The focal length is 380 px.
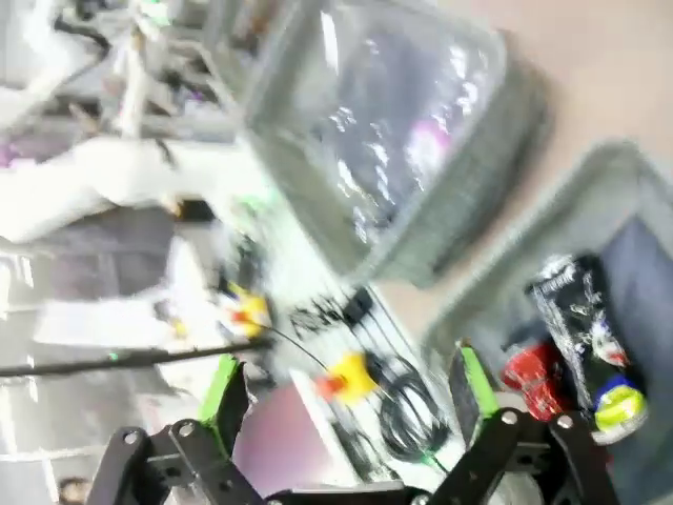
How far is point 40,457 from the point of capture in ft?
5.215

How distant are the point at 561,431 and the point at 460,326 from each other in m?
0.233

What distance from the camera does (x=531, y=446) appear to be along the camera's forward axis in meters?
0.084

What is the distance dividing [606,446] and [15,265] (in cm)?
368.3

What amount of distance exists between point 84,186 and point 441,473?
2.675 ft

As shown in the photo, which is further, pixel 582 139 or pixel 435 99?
pixel 435 99

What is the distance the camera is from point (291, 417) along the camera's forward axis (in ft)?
2.381

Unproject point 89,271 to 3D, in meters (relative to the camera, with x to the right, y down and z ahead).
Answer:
(-2.155, 0.107, 2.866)

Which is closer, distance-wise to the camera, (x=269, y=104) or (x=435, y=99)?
(x=435, y=99)

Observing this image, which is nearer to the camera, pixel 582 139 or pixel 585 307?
pixel 585 307

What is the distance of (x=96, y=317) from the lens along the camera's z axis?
1041 millimetres

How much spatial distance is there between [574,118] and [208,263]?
1.022 m

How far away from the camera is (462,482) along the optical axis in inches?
2.83

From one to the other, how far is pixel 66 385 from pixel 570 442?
8.810ft

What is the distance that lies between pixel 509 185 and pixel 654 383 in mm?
199

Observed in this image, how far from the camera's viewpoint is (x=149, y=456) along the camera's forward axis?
86mm

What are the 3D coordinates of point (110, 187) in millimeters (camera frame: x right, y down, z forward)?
(-436, -139, 643)

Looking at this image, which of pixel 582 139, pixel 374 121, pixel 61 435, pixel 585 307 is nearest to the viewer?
pixel 585 307

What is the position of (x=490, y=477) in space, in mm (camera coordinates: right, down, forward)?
(35, 49, 72)

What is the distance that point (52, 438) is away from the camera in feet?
5.550

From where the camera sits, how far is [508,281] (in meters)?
0.288

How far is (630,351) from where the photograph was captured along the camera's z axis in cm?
21.9

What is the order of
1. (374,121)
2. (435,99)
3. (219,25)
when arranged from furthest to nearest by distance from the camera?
(219,25) → (374,121) → (435,99)
